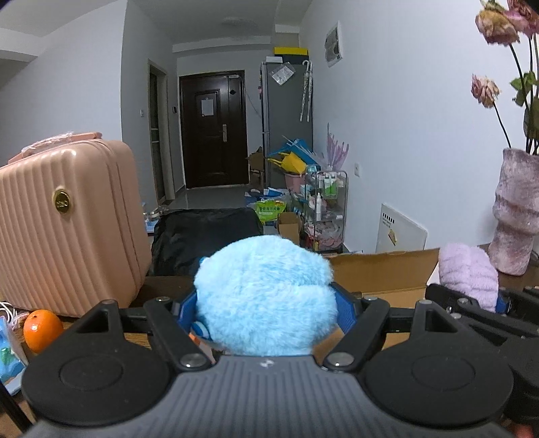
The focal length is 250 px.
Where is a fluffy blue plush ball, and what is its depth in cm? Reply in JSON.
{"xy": [265, 296], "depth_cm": 11.6}
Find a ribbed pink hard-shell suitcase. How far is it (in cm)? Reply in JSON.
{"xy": [67, 222], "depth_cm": 21.4}
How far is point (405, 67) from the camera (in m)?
0.884
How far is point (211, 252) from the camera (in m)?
1.094
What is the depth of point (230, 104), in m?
4.086
